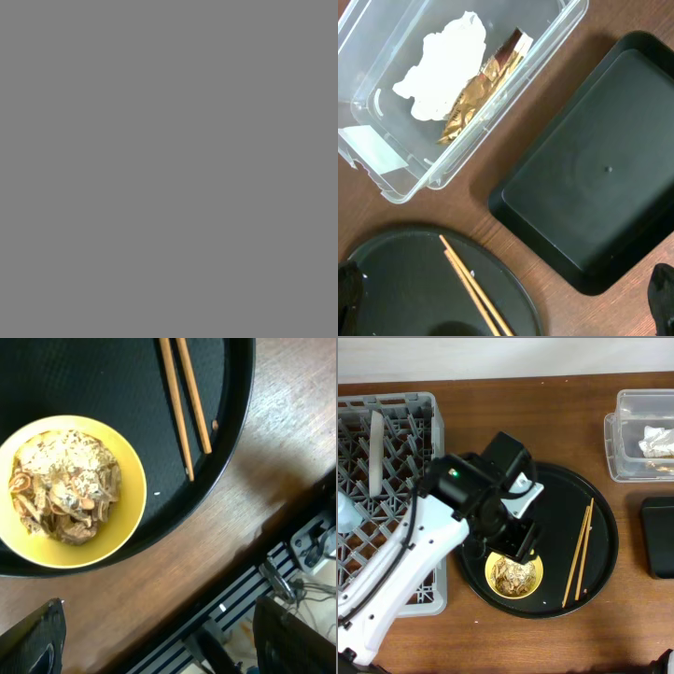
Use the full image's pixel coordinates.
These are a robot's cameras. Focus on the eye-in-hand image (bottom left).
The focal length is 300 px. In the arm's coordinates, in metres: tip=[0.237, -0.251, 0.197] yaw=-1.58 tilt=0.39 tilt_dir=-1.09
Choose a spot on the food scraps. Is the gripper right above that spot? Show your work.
Food scraps: pixel (64, 478)
Going straight down, the gripper lands at: (88, 490)
Offset right in the image ≈ -0.019 m
Offset up in the image ≈ 0.011 m
Image right, in the arm's axes = (cos(yaw), sin(yaw)) = (cos(-1.58), sin(-1.58)) = (-0.009, -1.000)
Image up, in the arm's axes = (-sin(yaw), cos(yaw)) = (1.000, -0.009)
Move = offset right × image right + offset up × image up = -0.019 × (-0.009, -1.000) + 0.011 × (1.000, -0.009) = (0.011, 0.019) m
Target = tip + move = (0.237, -0.251) + (0.011, 0.019) = (0.248, -0.232) m
Distance to move = √(0.011² + 0.019²) = 0.022 m
Lined up (within 0.02 m)? 0.022 ≥ 0.02, so no
